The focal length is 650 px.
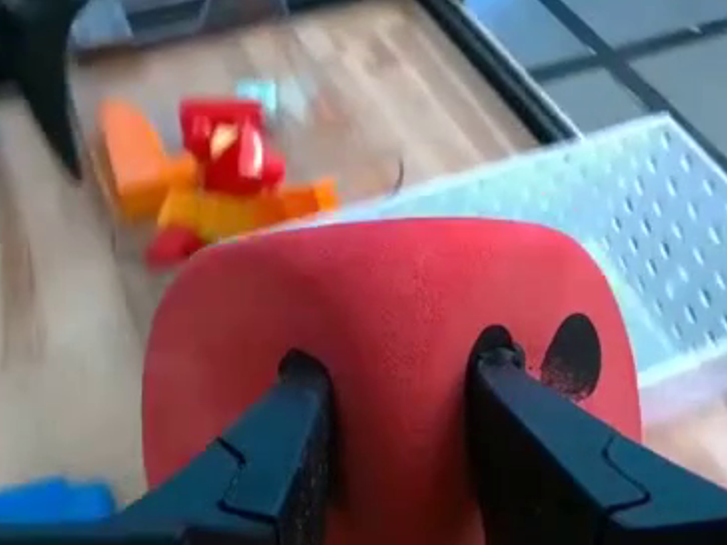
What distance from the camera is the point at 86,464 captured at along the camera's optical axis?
14.75 inches

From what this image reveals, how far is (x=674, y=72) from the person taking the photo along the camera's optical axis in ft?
6.76

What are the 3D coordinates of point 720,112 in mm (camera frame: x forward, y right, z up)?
(1963, 1064, 477)

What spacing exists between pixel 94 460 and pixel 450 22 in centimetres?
49.9

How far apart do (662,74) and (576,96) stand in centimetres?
30.4

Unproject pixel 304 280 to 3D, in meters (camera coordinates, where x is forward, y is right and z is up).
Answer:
(0.103, -0.009, -0.001)

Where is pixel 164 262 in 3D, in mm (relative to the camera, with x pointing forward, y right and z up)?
(428, -131, 7)

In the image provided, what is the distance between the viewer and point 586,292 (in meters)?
0.12

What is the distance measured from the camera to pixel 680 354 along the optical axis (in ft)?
1.39

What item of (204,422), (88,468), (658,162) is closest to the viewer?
(204,422)

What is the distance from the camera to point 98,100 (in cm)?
55.3

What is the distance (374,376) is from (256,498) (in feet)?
0.12

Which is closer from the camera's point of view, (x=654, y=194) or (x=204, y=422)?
(x=204, y=422)

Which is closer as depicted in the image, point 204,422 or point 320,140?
point 204,422

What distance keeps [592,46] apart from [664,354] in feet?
6.40

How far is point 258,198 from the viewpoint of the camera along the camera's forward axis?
443mm

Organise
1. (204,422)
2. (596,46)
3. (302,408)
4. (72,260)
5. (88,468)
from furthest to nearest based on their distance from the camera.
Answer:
(596,46) → (72,260) → (88,468) → (204,422) → (302,408)

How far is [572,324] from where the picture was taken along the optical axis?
12.1cm

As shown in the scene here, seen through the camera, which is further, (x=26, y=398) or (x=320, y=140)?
(x=320, y=140)

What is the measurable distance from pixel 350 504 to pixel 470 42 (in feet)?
1.93

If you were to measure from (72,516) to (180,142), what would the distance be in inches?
11.99

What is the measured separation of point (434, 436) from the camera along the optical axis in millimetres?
94

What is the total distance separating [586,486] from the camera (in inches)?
2.50
